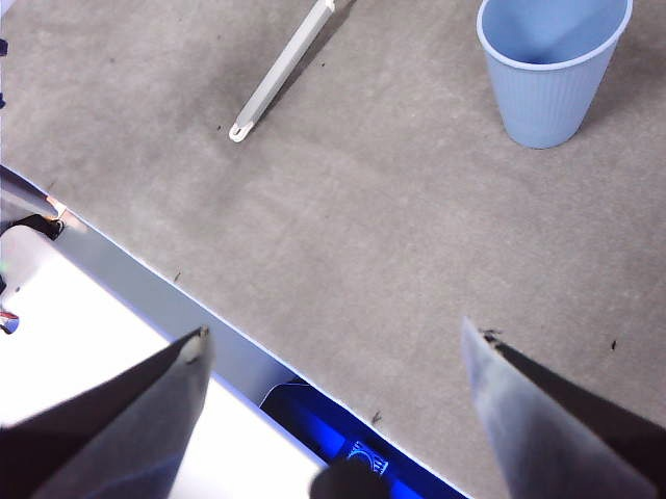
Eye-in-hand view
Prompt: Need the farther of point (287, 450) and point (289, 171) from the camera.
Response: That would be point (289, 171).

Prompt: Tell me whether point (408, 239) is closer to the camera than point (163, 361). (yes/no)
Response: no

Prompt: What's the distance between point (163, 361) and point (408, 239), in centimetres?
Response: Best guess: 28.4 cm.

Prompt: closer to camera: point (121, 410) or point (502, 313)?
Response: Looks like point (121, 410).

